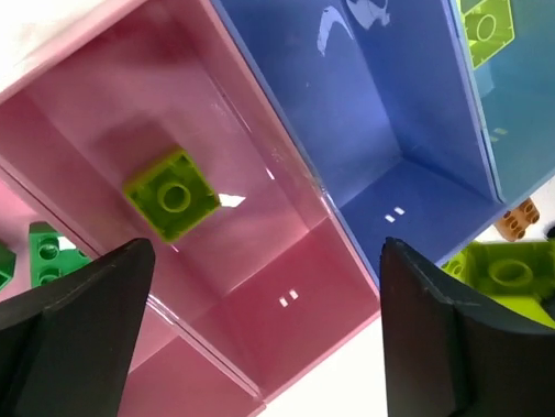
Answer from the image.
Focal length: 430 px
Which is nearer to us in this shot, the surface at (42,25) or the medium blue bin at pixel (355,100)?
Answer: the surface at (42,25)
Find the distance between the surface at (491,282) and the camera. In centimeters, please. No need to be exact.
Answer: 16 cm
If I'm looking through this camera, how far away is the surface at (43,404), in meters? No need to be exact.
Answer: 0.08 m
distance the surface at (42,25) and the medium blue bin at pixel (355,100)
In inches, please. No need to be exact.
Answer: 6 in
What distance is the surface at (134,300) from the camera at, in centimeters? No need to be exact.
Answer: 13 cm
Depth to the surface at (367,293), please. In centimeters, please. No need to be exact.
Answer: 21 cm
